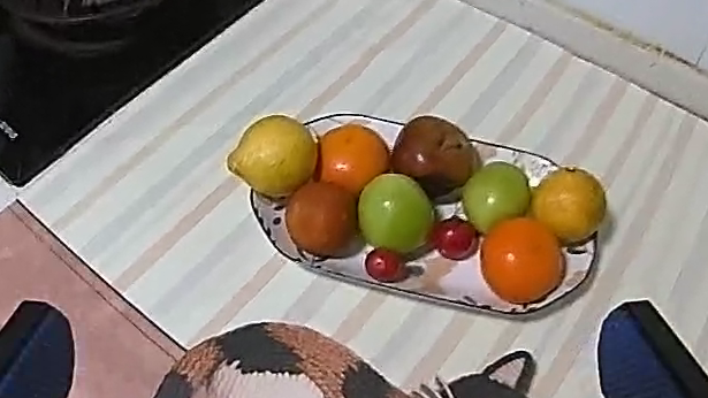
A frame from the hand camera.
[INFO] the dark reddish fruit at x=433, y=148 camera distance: 54 cm.
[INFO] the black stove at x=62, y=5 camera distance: 73 cm.
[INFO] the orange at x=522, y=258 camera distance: 48 cm.
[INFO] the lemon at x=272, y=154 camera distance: 52 cm.
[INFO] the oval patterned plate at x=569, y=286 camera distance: 49 cm.
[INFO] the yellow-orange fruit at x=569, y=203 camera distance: 50 cm.
